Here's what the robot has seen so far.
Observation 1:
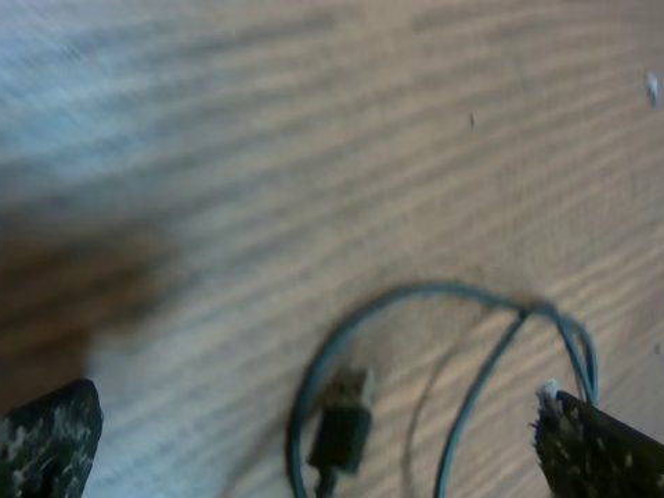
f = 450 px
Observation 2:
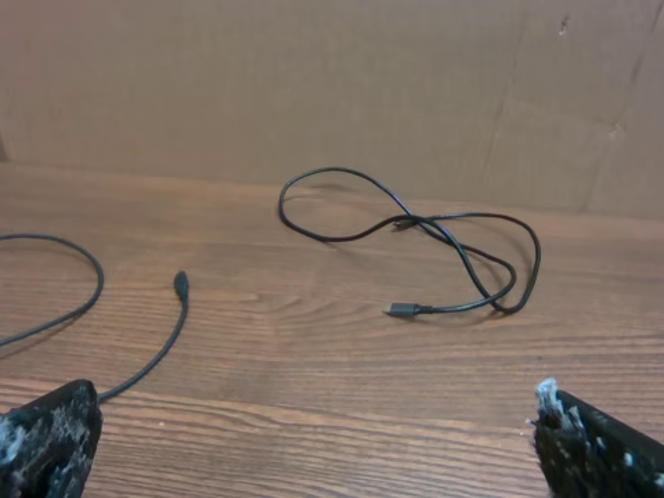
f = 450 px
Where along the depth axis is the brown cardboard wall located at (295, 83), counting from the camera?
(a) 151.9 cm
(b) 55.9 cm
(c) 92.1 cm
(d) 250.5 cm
b

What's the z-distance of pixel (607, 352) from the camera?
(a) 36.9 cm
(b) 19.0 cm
a

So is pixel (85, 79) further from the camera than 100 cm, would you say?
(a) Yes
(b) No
b

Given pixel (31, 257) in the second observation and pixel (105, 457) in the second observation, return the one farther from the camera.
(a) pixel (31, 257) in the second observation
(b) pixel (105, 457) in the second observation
a

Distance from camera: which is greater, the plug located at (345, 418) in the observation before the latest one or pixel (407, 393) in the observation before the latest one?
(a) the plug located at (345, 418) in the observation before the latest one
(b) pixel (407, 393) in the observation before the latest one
b

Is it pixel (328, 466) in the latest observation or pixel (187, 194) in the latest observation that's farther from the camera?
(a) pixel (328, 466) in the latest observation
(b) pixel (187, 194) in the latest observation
b

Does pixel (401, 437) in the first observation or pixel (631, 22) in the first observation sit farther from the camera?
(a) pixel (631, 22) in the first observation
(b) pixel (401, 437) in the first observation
a

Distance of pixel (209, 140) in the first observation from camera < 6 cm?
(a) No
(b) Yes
a

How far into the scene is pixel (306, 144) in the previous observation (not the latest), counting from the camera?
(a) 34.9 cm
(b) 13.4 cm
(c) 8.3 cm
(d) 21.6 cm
b

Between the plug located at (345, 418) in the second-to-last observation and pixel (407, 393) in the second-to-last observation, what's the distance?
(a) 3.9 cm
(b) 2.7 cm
a

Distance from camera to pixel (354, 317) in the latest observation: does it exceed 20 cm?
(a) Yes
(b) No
a

